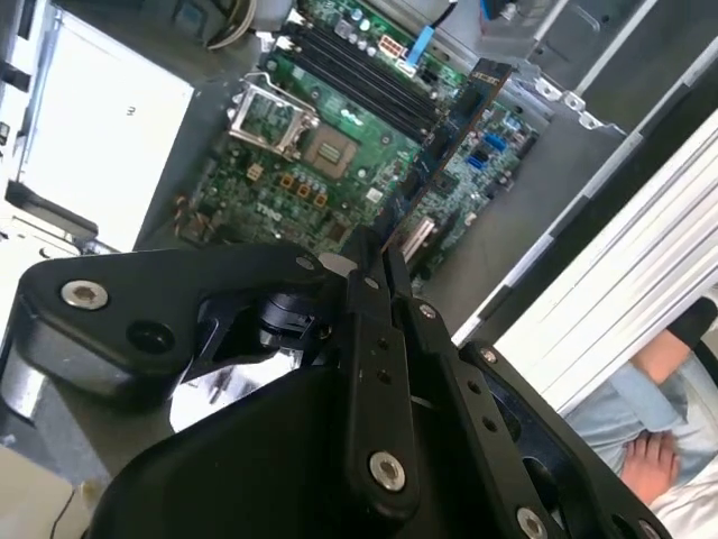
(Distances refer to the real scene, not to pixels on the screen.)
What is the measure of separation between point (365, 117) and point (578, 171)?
18.7 centimetres

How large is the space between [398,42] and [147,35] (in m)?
0.194

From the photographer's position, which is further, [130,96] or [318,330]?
[130,96]

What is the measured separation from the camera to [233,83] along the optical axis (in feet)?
1.144

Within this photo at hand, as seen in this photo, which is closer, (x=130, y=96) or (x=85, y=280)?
(x=85, y=280)

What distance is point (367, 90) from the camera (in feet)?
1.267

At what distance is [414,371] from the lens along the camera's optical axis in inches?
4.04

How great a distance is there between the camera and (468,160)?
414 millimetres

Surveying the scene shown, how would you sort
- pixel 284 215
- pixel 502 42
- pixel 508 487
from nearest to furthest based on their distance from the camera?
1. pixel 508 487
2. pixel 502 42
3. pixel 284 215

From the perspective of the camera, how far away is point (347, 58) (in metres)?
0.374

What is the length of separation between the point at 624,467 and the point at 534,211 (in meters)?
0.896

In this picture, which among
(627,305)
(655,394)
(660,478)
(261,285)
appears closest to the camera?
(261,285)

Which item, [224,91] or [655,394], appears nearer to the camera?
[224,91]

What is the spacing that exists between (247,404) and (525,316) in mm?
497

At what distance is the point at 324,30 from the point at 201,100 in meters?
0.141

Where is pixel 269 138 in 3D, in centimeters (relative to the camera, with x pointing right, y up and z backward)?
(-8.2, 12.0, -41.0)

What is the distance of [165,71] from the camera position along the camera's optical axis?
25.5cm

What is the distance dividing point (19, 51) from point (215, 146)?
0.184m

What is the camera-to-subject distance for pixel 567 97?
25.7 cm

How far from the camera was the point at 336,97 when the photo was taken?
394 millimetres

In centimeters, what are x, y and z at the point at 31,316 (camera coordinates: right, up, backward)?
(-4.7, -0.7, -6.4)

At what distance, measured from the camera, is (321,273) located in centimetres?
11.1

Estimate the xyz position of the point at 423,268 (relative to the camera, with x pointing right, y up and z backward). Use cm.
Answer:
(7.0, 0.0, -47.3)
